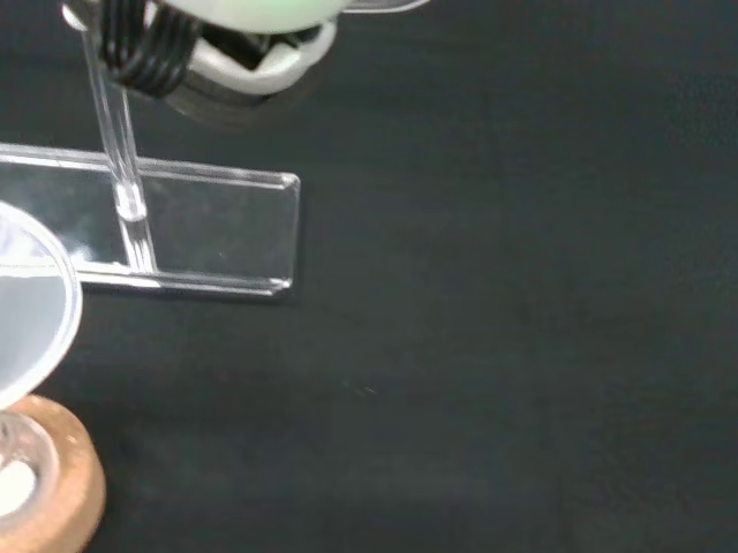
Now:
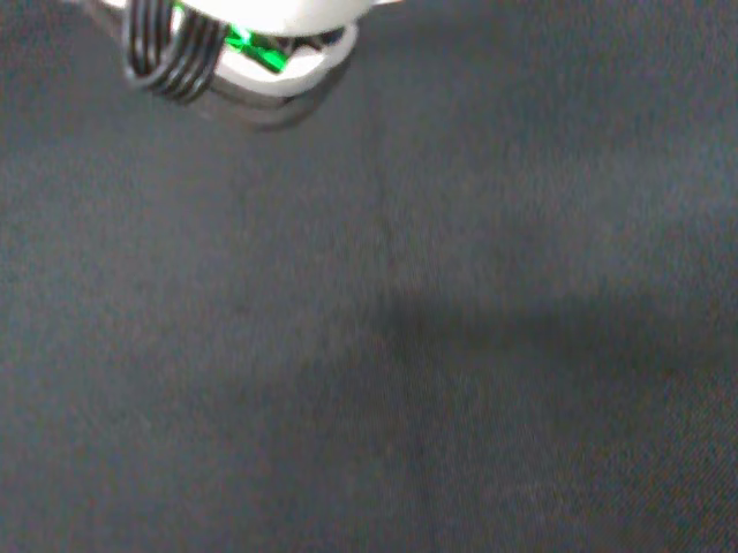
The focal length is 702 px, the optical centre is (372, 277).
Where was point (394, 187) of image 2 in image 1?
[522, 241]
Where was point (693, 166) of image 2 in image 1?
[646, 273]
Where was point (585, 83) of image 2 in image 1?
[606, 226]
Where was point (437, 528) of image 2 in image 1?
[543, 369]
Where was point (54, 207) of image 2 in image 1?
[341, 193]
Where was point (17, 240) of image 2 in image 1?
[322, 202]
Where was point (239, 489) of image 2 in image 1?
[459, 338]
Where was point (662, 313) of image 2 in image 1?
[630, 321]
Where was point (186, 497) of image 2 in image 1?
[435, 335]
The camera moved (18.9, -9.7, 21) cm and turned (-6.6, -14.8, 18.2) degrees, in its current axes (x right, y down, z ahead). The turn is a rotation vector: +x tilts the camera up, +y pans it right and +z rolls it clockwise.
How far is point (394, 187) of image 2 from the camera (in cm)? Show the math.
In image 1: (522, 241)
Lens distortion: small
Corrected for the turn = (522, 241) rotated by (6.6, 14.8, -18.2) degrees = (694, 72)
Disparity in x = 694 - 394 = 300 px
Pixels from centre = 694 - 372 = 322 px
Depth = (focal length * move right - pixels from centre * move ahead) / disparity = (702 * 18.9 - 322 * 21) / 300 = (13267.8 - 6762) / 300 = 6505.8 / 300 = 21.7 cm
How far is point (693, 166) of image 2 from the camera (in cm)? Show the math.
In image 1: (646, 273)
Lens distortion: small
Corrected for the turn = (646, 273) rotated by (6.6, 14.8, -18.2) degrees = (855, 54)
Disparity in x = 855 - 693 = 162 px
Pixels from centre = 855 - 372 = 483 px
Depth = (focal length * move right - pixels from centre * move ahead) / disparity = (702 * 18.9 - 483 * 21) / 162 = (13267.8 - 10143) / 162 = 3124.8 / 162 = 19.3 cm
